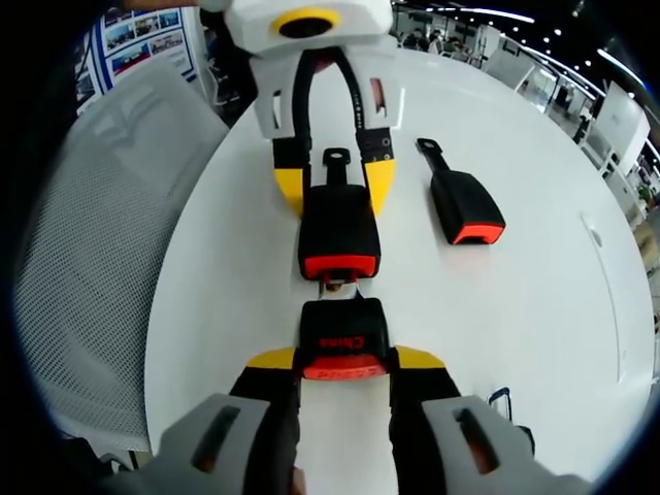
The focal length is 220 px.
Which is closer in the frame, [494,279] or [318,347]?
[318,347]

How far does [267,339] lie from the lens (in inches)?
5.15

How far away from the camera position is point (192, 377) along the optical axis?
0.371 ft

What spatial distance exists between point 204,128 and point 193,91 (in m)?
0.07

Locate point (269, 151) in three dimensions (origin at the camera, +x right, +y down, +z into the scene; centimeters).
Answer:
(-8.2, -12.2, 23.4)

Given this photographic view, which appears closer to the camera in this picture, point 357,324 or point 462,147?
point 357,324

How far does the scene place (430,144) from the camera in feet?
0.73

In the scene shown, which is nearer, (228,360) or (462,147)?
(228,360)

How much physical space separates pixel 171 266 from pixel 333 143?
0.22 metres

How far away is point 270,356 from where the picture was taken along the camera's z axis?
91mm

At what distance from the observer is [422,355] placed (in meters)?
0.09

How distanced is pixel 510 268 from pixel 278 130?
215mm

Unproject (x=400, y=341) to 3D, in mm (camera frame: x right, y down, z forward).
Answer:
(40, 57, 128)

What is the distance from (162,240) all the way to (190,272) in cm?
8.2

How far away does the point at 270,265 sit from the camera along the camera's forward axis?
0.16 m

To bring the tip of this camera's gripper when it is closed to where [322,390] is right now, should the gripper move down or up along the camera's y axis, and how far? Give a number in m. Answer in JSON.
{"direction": "down", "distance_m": 0.022}

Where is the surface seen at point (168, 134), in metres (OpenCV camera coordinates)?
(-0.215, -0.150, 0.183)

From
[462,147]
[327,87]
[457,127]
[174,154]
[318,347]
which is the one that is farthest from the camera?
[327,87]

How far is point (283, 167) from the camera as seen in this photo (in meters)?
0.14

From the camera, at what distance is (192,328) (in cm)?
13.3

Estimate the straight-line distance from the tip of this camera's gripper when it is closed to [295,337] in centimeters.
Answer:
3.3

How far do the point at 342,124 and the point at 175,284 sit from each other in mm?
274

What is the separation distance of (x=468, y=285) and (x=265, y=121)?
18.8 centimetres

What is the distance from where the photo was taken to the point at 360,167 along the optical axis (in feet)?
0.69

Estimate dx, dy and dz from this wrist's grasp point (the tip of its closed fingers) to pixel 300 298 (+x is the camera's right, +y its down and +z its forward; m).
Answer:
(-0.030, -0.030, 0.020)

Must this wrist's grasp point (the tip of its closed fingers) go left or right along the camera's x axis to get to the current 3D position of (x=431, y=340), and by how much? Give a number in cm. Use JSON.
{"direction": "right", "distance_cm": 5.7}

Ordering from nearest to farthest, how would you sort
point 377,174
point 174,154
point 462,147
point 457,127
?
point 377,174 < point 174,154 < point 462,147 < point 457,127
